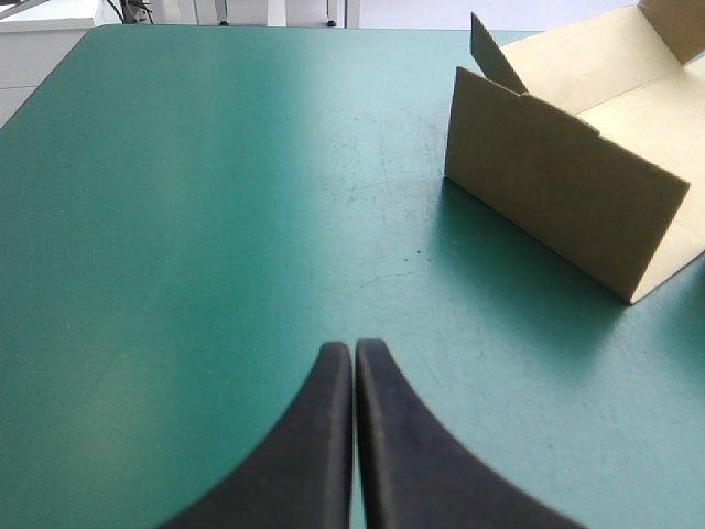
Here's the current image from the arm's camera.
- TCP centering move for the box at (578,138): Right: 6 in, then up: 0 in
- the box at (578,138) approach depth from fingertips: 9 in
